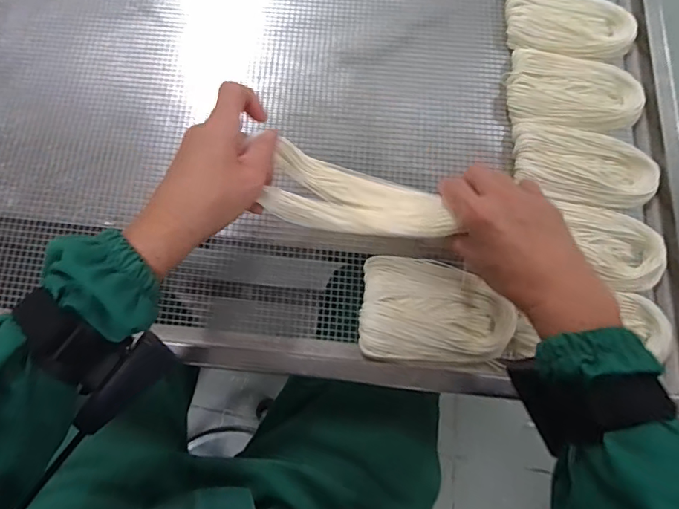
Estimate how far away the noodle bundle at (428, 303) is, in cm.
45.3
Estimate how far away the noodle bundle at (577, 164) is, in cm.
49.6
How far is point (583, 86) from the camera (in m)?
0.514
